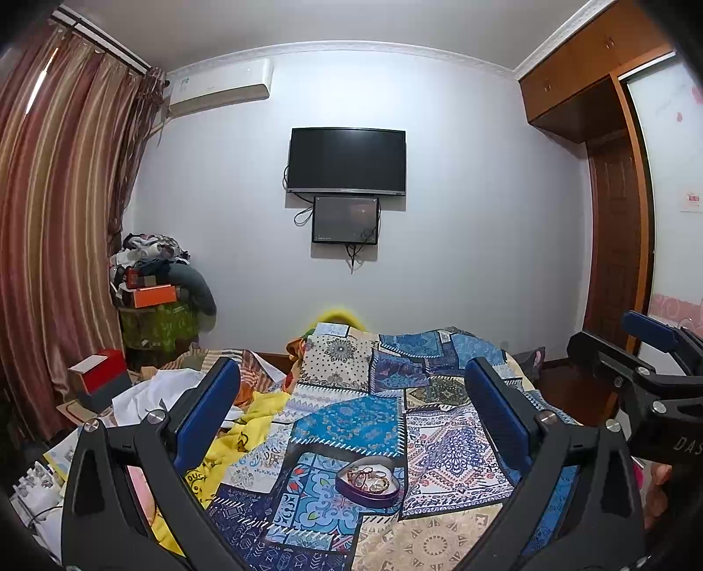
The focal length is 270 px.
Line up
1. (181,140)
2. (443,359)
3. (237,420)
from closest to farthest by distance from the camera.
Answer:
1. (237,420)
2. (443,359)
3. (181,140)

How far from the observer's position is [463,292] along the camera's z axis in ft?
5.728

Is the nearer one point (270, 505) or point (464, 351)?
point (270, 505)

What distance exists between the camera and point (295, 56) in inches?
58.70

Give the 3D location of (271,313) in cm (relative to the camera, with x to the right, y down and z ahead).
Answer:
(-54.4, 20.7, 175.8)

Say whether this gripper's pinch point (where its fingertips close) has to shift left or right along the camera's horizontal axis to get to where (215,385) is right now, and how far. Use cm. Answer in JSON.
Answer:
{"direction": "left", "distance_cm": 5.6}

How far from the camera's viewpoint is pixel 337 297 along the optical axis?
174.7 centimetres

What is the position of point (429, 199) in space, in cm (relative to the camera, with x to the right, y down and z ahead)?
(50.2, -54.8, 165.7)

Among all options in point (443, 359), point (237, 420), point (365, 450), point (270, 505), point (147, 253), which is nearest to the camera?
point (270, 505)

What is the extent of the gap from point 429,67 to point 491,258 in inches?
60.57

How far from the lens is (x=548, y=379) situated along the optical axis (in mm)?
1705

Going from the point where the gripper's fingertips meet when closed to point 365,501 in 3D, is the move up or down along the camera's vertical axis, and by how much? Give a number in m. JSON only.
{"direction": "down", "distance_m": 0.290}

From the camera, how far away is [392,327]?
5.842 ft

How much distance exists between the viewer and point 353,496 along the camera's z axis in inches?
12.36

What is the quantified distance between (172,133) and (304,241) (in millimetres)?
1497

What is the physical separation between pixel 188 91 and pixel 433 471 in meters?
2.479

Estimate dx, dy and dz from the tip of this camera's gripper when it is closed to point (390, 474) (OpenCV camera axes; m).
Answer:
(0.062, 0.272, 0.221)

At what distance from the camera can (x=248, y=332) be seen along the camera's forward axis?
5.821 feet

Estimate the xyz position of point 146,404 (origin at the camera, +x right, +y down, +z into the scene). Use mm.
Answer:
(-646, 380, 598)

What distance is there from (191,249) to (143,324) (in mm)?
661

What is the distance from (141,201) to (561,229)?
341.1 cm

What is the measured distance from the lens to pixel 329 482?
0.356 m

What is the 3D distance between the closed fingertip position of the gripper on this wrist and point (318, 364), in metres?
0.748

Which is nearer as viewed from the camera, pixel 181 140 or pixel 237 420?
pixel 237 420

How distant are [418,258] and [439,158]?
2.310 feet

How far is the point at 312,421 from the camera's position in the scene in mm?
501

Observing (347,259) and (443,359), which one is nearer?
(443,359)
